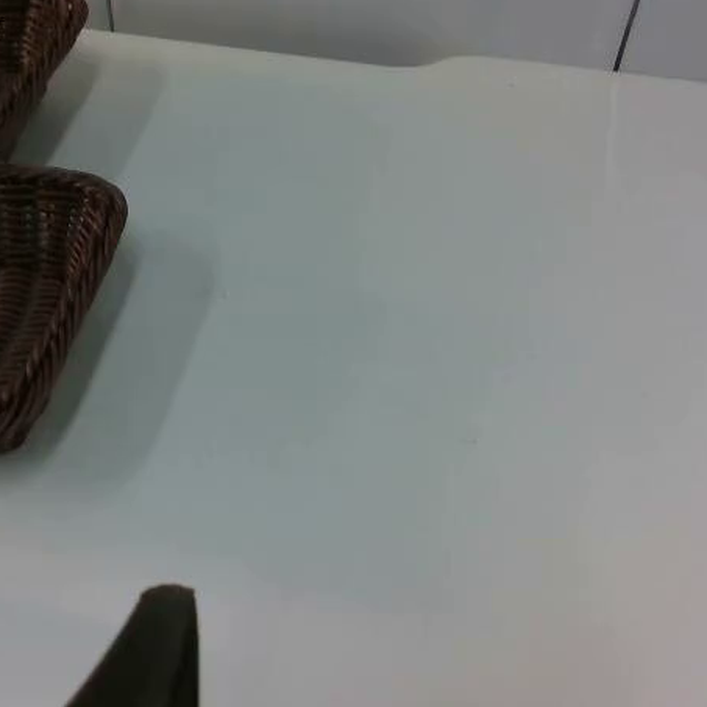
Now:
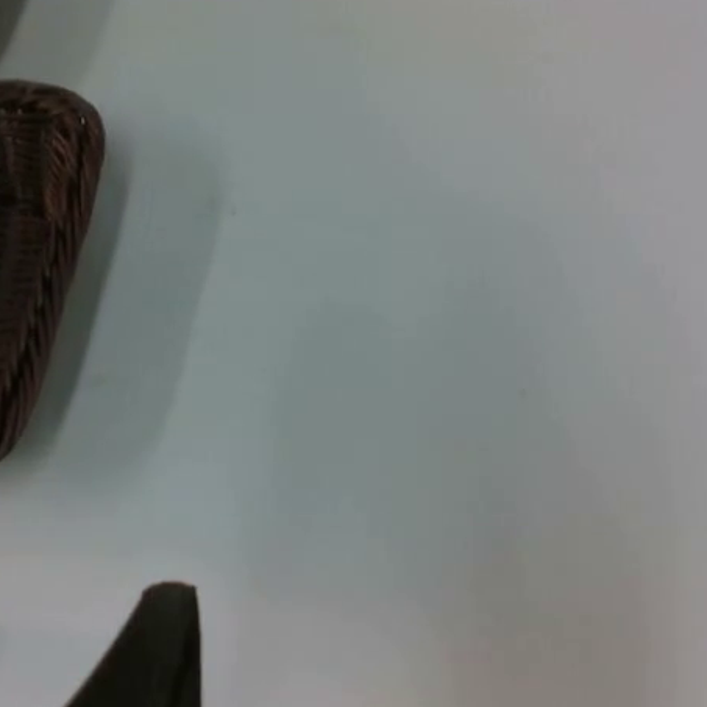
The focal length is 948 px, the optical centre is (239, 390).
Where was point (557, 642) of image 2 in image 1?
[494, 633]
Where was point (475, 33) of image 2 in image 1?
[424, 190]
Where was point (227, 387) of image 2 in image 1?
[209, 421]
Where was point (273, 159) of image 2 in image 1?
[258, 261]
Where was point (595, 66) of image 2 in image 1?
[519, 218]
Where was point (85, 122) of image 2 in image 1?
[113, 198]
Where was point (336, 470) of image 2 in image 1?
[302, 489]
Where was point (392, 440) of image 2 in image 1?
[352, 469]
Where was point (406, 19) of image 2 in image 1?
[369, 177]
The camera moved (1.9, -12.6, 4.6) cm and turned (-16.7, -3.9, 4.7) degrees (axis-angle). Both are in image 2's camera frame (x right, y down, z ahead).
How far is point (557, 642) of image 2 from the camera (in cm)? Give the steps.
In image 1: (494, 633)
Lens distortion: small
With the camera's turn undone = (494, 633) rotated by (16.7, 3.9, -4.7) degrees = (564, 330)
Disparity in y = 330 - 642 = -312 px
Pixels from centre = 330 - 390 = -60 px
Depth = (focal length × move down - pixels from centre × move ahead) / disparity = (948 × (-12.6) - (-60) × 4.6) / (-312) = (-11944.8 - (-276)) / (-312) = -11668.8 / (-312) = 37.4 cm
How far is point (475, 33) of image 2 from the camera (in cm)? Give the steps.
In image 1: (424, 190)
Lens distortion: small
With the camera's turn undone = (424, 190) rotated by (16.7, 3.9, -4.7) degrees = (487, -154)
Disparity in y = -154 - 33 = -187 px
Pixels from centre = -154 - 390 = -544 px
Depth = (focal length × move down - pixels from centre × move ahead) / disparity = (948 × (-12.6) - (-544) × 4.6) / (-187) = (-11944.8 - (-2502.4)) / (-187) = -9442.4 / (-187) = 50.5 cm
